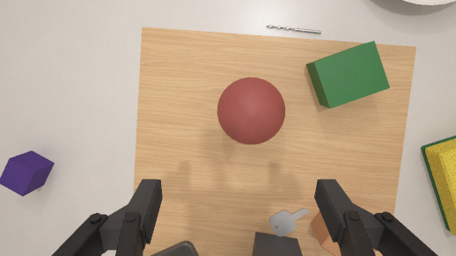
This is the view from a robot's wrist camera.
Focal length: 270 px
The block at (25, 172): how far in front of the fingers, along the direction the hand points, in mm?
126mm
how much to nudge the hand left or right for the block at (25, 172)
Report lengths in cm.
left 22.1cm
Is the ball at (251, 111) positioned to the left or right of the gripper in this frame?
right
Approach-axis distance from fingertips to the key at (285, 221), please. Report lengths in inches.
4.3in
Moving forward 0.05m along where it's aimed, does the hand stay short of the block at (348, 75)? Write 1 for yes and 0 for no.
1
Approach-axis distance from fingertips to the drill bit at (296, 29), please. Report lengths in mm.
180mm
